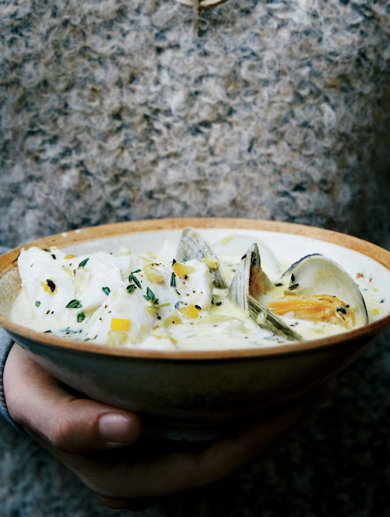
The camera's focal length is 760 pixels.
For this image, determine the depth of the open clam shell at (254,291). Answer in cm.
40.8 centimeters

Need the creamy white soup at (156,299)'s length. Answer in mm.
184 millimeters

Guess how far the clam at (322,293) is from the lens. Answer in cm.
40.5 centimeters

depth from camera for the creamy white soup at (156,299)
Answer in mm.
380 millimeters

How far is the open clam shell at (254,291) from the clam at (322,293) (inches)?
1.4 inches

